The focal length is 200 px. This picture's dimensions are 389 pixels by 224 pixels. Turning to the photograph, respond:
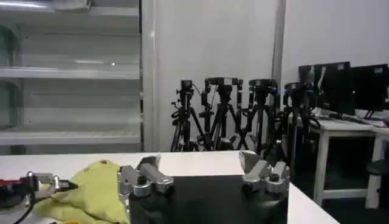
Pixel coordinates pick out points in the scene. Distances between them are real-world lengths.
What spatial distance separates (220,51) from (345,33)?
1.21 metres

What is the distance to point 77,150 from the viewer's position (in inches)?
57.05

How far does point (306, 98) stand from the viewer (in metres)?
1.35

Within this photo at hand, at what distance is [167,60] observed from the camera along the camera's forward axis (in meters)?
1.69

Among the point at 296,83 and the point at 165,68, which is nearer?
the point at 296,83

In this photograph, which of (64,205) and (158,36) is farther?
(158,36)

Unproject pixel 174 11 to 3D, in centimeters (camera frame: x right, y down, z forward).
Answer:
(-18.3, -85.4, 164.9)

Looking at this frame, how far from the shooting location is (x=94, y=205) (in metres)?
0.39

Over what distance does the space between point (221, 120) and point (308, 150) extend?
61.6cm

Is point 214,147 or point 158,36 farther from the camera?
point 158,36

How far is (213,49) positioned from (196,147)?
0.90 m

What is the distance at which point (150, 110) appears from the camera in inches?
62.88

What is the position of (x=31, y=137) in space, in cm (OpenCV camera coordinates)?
(-91.7, 12.2, 110.6)

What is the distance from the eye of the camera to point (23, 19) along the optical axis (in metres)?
1.21

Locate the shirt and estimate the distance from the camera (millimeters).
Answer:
[91,189], 441 millimeters

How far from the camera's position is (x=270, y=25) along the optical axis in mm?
1781

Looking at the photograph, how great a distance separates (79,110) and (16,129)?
37.5 cm

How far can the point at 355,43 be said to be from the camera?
189.6 cm
